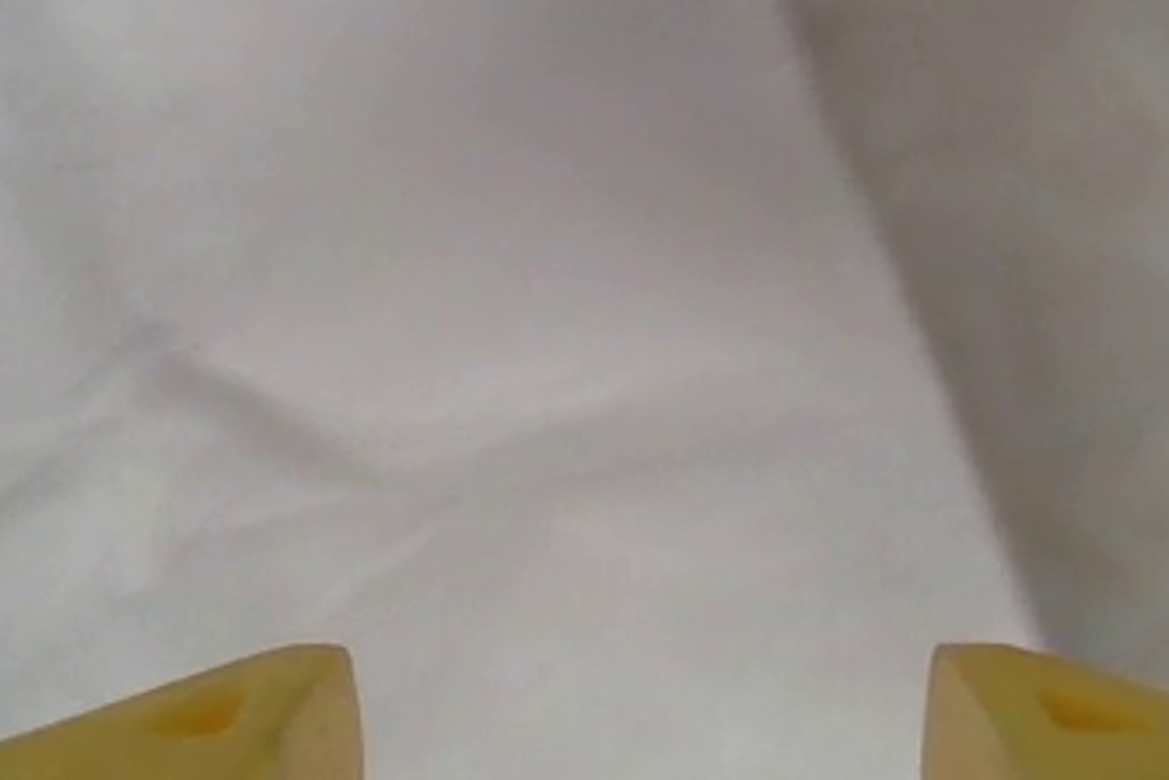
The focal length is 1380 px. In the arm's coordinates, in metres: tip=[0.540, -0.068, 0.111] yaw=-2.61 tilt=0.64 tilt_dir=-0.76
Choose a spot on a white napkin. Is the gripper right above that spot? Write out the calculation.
White napkin: at (218, 323)
Spot straight below the gripper: (732, 619)
Offset right in the image ~ -0.060 m
Offset up in the image ~ 0.031 m
Image right, in the arm's axes = (cos(yaw), sin(yaw)) = (cos(-2.61), sin(-2.61)) = (-0.862, -0.507)
Image up, in the arm's axes = (-sin(yaw), cos(yaw)) = (0.507, -0.862)
Move = offset right * image right + offset up * image up = -0.060 * (-0.862, -0.507) + 0.031 * (0.507, -0.862) = (0.067, 0.004) m
New position = tip + move = (0.540, -0.068) + (0.067, 0.004) = (0.607, -0.064) m
Length of the move = sqrt(0.067**2 + 0.004**2) = 0.067 m
Lined up (within 0.02 m)? 0.067 >= 0.02, so no
